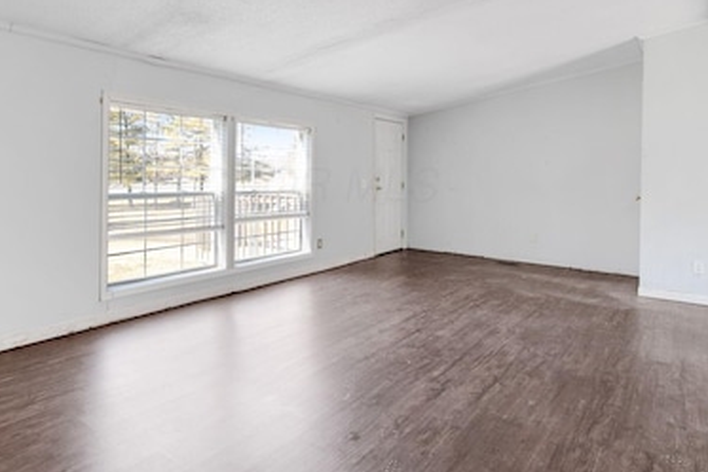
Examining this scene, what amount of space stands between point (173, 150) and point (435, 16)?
98.5 inches

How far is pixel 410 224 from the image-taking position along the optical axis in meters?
7.72

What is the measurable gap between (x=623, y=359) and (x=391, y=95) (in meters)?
3.89

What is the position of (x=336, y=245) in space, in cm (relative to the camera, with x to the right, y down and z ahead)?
(-25, 8, 610)

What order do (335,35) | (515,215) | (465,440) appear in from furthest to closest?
(515,215), (335,35), (465,440)

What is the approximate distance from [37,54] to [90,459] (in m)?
2.62

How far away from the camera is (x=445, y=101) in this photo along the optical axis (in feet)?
21.7

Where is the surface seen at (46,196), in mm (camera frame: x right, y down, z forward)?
(-2188, -291, 3120)

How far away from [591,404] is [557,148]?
14.4 feet

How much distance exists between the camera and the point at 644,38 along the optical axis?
15.0 ft

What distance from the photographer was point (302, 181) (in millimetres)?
5563

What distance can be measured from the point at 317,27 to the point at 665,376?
3216 mm

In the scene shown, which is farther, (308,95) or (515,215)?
(515,215)

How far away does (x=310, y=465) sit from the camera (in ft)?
6.55

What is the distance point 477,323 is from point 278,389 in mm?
1913

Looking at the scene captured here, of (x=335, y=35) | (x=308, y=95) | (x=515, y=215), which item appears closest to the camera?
(x=335, y=35)

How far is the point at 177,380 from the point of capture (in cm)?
272

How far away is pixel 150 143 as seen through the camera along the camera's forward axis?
3.82 m

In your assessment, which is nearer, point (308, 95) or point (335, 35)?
point (335, 35)

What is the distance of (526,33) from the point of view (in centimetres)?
416

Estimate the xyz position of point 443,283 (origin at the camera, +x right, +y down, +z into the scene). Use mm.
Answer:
(952, 483, 5351)

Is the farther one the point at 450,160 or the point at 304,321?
the point at 450,160

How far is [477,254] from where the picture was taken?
279 inches
